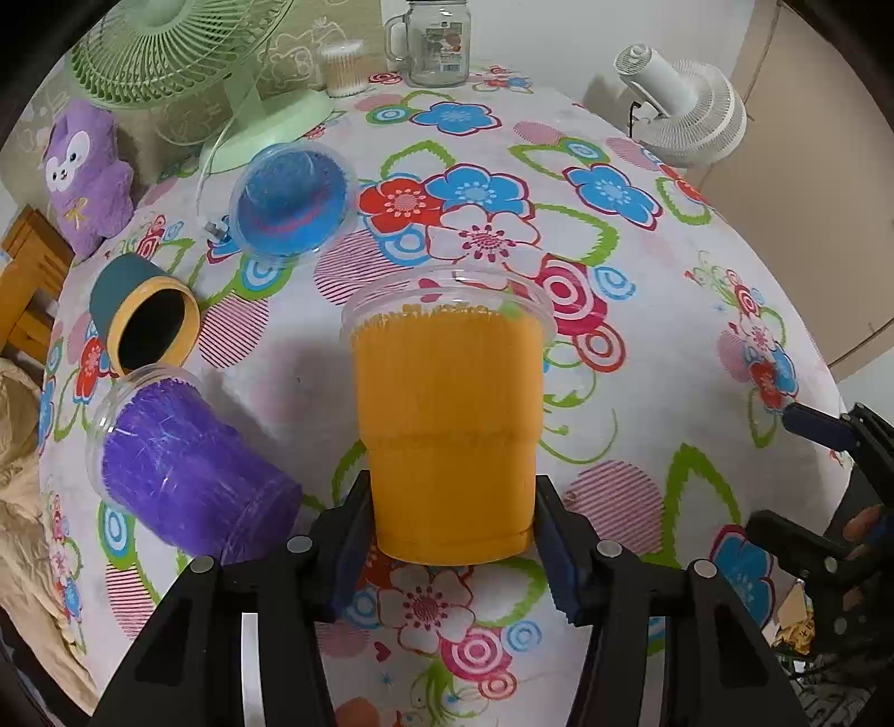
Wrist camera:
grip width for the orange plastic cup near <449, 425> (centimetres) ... 6
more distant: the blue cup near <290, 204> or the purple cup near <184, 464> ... blue cup
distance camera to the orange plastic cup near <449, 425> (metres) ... 0.09
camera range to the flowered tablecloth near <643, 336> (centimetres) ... 17
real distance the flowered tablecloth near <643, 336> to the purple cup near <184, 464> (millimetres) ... 221
